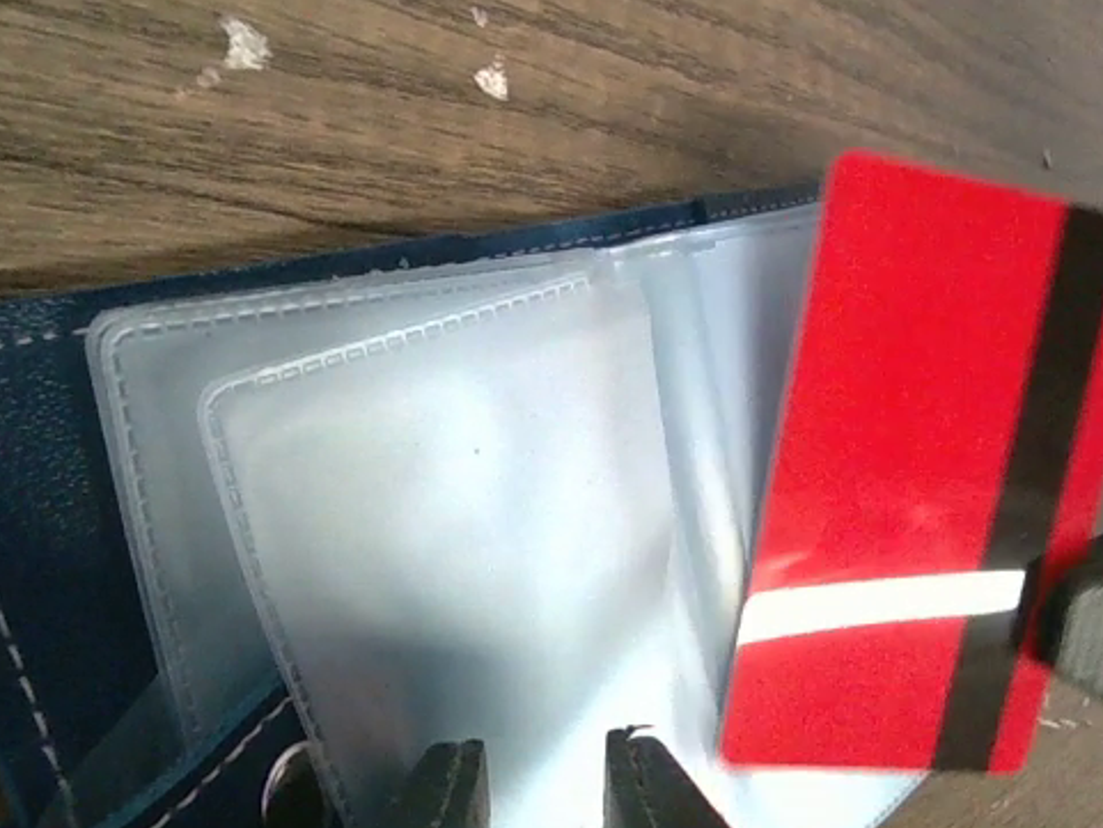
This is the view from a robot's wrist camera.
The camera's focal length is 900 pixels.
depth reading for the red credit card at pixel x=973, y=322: 12.4cm
